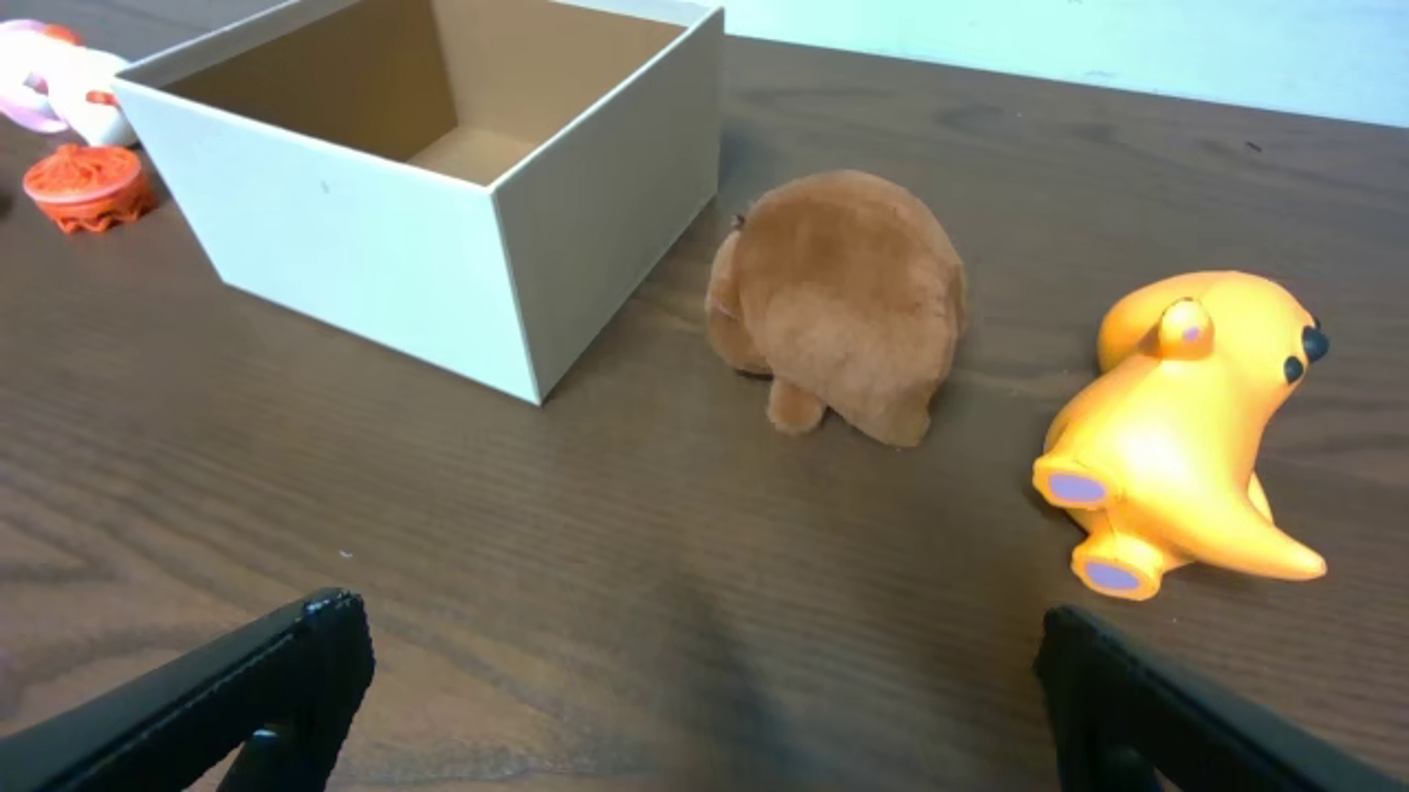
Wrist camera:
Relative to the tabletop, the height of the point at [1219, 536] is 0.048 m.
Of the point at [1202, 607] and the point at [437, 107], the point at [1202, 607] is lower.
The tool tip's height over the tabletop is 0.129 m.
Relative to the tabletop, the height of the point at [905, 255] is 0.078 m.
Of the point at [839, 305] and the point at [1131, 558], the point at [839, 305] is higher.
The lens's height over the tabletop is 0.223 m.
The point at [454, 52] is 0.052 m above the tabletop.
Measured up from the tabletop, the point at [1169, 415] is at 0.063 m.
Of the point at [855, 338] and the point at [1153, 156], the point at [1153, 156] is lower.
